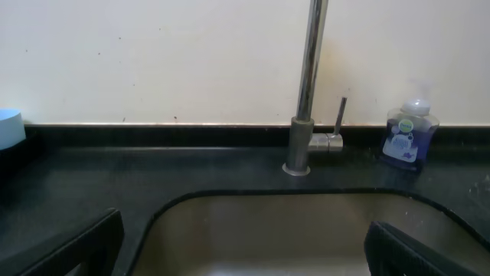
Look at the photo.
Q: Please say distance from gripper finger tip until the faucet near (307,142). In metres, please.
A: The fingertips are 0.325 m from the faucet near (307,142).
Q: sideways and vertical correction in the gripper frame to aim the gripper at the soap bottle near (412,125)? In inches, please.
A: The sideways and vertical offset from the gripper's axis to the soap bottle near (412,125) is 11.1 in to the right and 4.2 in down.
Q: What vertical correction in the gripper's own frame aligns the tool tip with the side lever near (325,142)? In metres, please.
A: For the arm to point straight at the side lever near (325,142), its up/down shift in the tool frame is 0.130 m down.
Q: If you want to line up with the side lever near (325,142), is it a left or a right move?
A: Right, I think.
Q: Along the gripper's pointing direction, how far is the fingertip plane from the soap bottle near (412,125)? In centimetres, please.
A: About 32.1 cm.
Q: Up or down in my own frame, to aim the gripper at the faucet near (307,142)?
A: In the gripper frame, pointing straight at the faucet near (307,142) requires the gripper to move down.
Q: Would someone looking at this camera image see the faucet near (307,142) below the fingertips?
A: No.
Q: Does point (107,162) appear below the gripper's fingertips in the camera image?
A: No.
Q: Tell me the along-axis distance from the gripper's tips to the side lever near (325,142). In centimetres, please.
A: About 29.8 cm along the axis.
